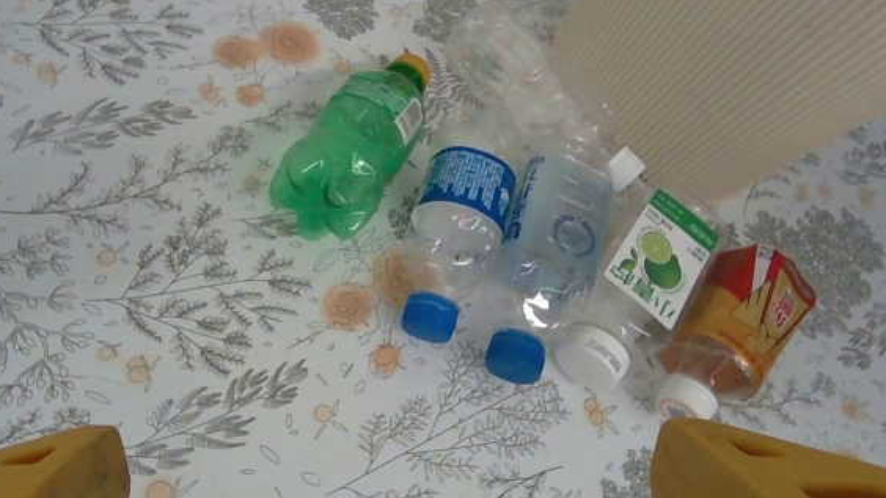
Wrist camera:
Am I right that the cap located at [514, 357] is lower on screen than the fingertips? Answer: No.
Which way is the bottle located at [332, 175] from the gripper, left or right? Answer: For the bottle located at [332, 175], it's left.
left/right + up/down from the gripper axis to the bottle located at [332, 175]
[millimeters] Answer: Go 29 mm left and 48 mm down.
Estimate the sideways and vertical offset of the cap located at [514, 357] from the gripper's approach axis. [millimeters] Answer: Shift 72 mm right and 141 mm down.
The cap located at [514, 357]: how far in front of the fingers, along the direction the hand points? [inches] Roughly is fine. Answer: Estimated 8 in.
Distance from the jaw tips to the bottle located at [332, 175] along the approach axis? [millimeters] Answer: The bottle located at [332, 175] is 243 mm ahead.
